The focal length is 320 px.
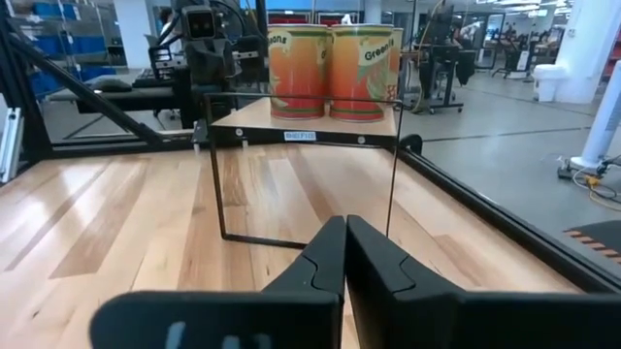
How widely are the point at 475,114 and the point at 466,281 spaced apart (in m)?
4.103

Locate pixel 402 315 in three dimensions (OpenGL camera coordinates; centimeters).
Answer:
(1.5, -2.4, -5.4)

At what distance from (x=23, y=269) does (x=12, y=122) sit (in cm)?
40.8

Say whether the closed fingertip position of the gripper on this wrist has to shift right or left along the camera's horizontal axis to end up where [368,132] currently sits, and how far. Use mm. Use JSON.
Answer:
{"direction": "right", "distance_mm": 45}

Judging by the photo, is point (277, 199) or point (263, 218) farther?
point (277, 199)

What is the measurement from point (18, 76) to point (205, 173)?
40.9 cm

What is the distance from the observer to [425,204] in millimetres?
491

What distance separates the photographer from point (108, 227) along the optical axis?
0.420 metres

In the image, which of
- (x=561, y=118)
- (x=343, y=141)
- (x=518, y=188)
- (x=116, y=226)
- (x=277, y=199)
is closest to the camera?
(x=343, y=141)

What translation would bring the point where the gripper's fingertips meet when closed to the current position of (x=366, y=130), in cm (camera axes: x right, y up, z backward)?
(4.4, 6.6, -21.7)

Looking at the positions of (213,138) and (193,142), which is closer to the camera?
(213,138)

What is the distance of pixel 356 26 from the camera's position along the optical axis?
1.048ft

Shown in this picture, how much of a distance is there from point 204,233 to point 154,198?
14.1cm

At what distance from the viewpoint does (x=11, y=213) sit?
0.446 meters

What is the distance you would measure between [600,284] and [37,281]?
0.583 metres

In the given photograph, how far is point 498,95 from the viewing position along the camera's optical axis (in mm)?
4432

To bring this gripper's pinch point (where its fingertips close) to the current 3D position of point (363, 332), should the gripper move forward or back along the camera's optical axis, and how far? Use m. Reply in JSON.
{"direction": "back", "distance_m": 0.027}

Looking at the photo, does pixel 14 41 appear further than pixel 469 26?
No

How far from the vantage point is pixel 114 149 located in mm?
670

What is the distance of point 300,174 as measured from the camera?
582mm

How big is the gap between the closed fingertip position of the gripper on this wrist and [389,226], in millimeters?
340

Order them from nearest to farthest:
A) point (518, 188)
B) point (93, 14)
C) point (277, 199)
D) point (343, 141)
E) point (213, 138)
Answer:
1. point (343, 141)
2. point (213, 138)
3. point (277, 199)
4. point (518, 188)
5. point (93, 14)

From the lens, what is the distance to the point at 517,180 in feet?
8.541

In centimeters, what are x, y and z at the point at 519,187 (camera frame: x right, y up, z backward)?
(164.5, -8.7, -250.1)

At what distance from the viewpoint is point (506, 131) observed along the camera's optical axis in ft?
11.539

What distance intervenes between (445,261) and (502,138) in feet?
12.334

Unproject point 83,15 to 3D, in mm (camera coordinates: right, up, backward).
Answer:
(-2447, 1714, -3324)
